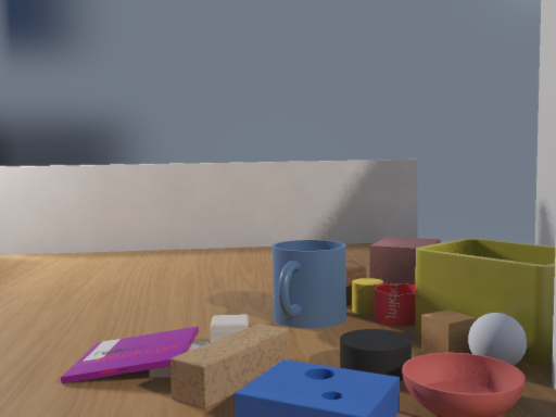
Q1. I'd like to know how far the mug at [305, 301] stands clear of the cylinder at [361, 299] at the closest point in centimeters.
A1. 1.4

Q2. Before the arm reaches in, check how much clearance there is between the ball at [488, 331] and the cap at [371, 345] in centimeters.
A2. 4.6

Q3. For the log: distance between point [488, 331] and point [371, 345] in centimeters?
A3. 8.9

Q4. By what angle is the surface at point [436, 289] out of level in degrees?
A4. 90

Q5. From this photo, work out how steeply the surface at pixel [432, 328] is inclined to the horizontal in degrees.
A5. 90

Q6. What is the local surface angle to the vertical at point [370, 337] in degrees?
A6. 90

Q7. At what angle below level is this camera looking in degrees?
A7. 6

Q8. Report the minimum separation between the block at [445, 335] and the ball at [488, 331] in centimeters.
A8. 0.9

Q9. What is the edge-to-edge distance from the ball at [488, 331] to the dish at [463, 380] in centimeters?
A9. 2.3

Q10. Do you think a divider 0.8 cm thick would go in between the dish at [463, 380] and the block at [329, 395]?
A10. no

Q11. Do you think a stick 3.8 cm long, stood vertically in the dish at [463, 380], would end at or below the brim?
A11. no

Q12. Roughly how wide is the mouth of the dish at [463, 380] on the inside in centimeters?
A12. 7.5

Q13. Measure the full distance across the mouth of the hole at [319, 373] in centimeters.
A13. 2.0

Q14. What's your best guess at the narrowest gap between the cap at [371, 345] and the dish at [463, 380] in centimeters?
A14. 1.5

